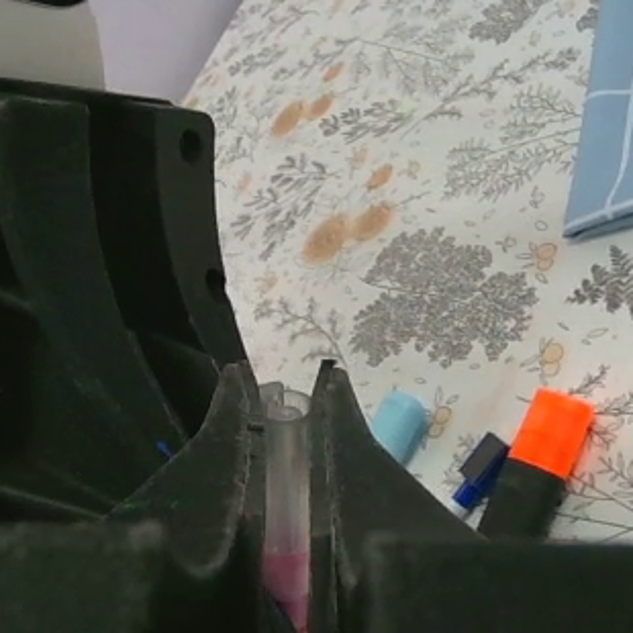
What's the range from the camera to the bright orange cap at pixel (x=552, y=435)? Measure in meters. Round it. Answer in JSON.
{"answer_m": 0.32}
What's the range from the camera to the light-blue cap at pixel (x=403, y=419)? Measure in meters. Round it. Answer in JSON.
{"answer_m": 0.38}
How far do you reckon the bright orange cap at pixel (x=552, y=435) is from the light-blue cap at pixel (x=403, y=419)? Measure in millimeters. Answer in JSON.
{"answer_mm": 79}
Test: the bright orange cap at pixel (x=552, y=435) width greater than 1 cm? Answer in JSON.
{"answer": true}
